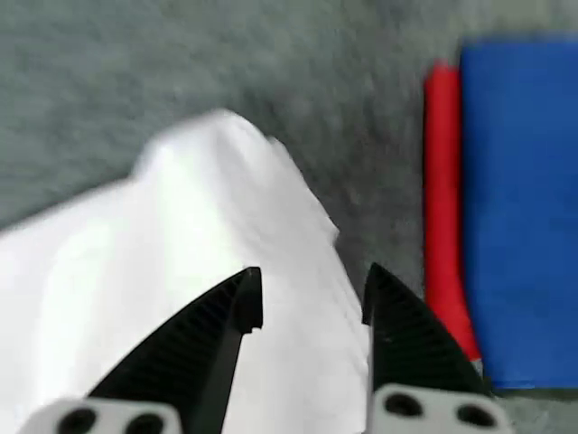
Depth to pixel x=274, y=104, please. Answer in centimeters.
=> Roughly 20.8 cm
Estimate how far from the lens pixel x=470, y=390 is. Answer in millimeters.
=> Roughly 78 mm
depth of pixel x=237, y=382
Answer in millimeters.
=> Roughly 196 mm
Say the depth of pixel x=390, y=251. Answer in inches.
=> Roughly 8.5 in
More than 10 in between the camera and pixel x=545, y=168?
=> Nope
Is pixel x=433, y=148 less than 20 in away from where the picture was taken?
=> Yep
